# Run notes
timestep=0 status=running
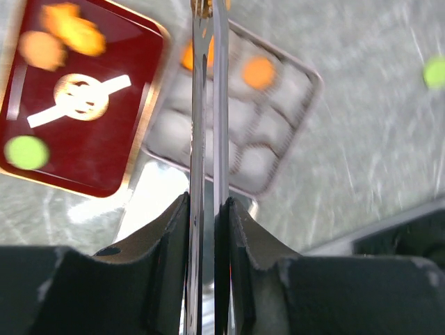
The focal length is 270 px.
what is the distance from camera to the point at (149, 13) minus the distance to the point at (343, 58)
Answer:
-6.1 centimeters
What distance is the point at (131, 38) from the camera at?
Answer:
34.0 centimeters
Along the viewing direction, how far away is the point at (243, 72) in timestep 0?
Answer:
36.5 centimeters
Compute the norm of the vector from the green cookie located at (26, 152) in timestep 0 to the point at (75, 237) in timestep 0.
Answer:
13.6 centimeters
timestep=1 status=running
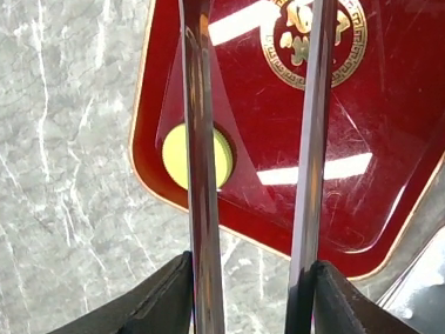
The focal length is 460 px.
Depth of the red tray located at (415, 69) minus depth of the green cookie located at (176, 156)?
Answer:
-6.5 centimeters
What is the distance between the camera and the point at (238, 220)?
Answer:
29.2 centimeters
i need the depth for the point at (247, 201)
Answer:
29.0 centimeters
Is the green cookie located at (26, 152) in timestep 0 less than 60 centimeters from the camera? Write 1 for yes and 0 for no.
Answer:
1
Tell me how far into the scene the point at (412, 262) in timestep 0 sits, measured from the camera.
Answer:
3.4 centimeters
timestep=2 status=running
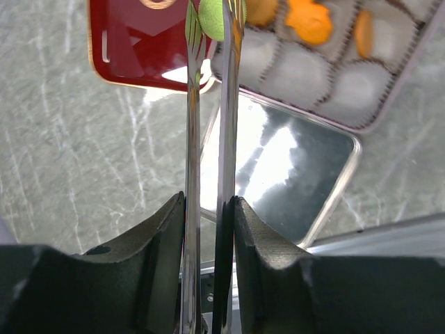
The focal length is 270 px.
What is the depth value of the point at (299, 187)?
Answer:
36.1 centimeters
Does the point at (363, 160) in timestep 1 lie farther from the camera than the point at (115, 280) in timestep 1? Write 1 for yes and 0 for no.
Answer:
0
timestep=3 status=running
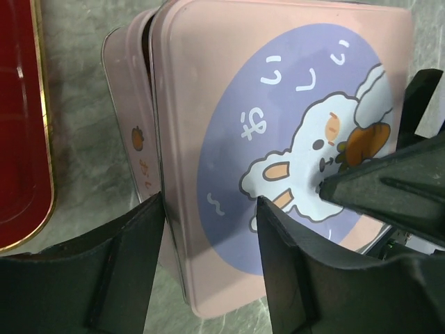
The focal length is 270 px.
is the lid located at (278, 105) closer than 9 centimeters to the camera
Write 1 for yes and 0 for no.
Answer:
0
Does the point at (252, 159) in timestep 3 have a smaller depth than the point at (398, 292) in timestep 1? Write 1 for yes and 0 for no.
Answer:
1
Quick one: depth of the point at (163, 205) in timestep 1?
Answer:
32.0 centimeters
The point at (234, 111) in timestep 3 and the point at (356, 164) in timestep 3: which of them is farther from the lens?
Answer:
the point at (356, 164) in timestep 3
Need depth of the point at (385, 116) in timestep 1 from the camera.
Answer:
23.6 centimeters
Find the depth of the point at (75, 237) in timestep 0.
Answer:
39.3 centimeters
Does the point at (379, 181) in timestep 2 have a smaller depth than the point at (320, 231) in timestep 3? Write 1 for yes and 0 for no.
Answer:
0
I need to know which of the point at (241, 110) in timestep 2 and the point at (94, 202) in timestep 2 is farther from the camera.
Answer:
the point at (94, 202) in timestep 2
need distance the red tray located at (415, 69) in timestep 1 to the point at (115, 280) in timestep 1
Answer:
26.8 centimeters
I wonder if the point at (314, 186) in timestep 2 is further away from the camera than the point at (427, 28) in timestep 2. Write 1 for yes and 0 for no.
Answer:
1
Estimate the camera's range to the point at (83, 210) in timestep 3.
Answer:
17.1 centimeters
